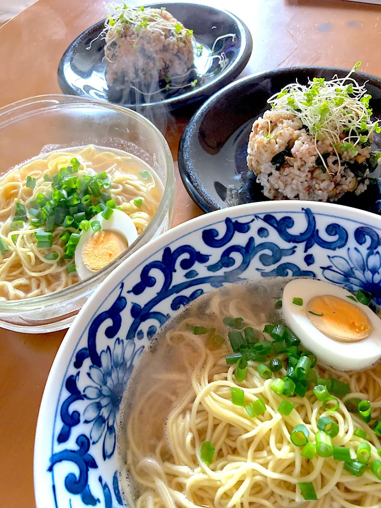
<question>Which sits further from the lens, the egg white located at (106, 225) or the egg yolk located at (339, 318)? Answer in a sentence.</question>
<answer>Of the egg yolk located at (339, 318) and the egg white located at (106, 225), the more remote from the camera is the egg white.</answer>
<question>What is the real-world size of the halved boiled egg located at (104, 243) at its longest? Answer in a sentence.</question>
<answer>The length of the halved boiled egg located at (104, 243) is about 4.9 cm.</answer>
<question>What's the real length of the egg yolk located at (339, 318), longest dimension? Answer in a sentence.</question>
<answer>The longest visible dimension of the egg yolk located at (339, 318) is 3.6 cm.</answer>
